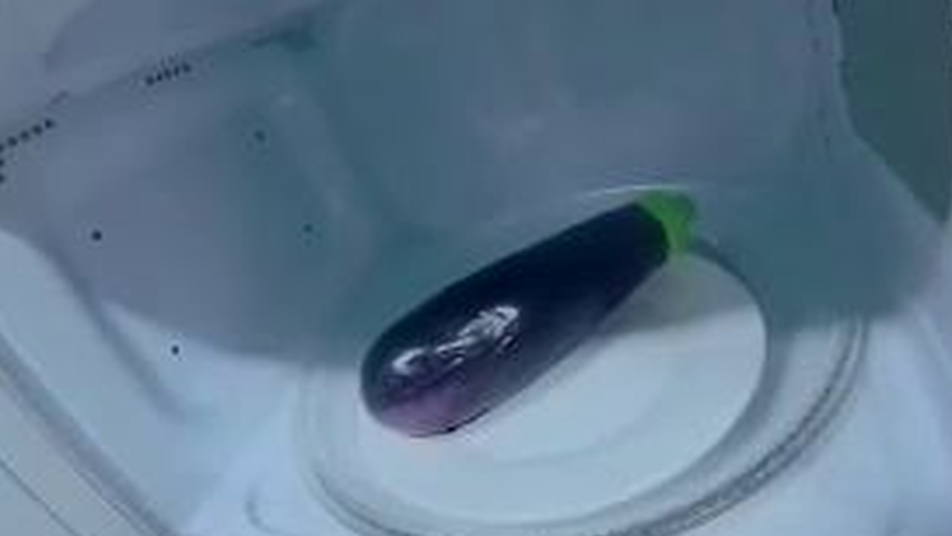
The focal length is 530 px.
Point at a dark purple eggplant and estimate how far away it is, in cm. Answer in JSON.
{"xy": [526, 317], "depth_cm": 18.1}
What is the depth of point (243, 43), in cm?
26.0
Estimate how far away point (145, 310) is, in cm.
22.8
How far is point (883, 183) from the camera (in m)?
0.154
